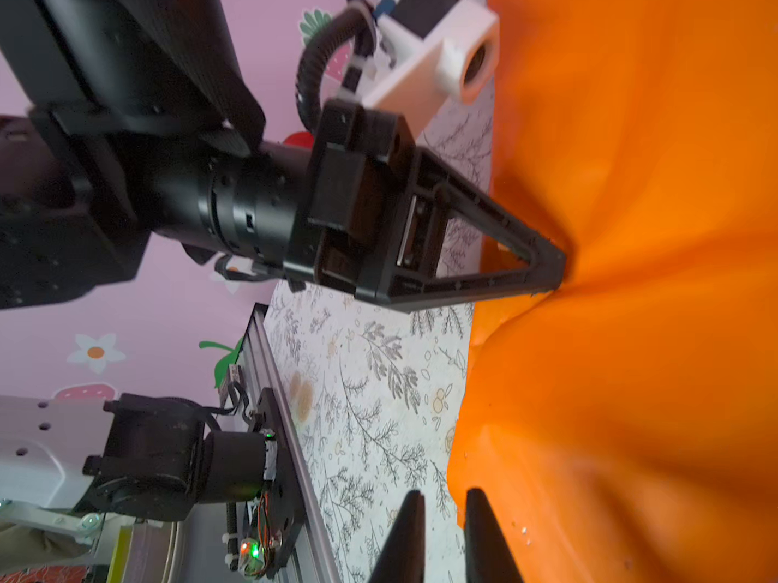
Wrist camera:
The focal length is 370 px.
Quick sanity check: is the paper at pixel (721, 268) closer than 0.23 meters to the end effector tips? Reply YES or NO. YES
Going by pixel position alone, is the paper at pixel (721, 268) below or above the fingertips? above
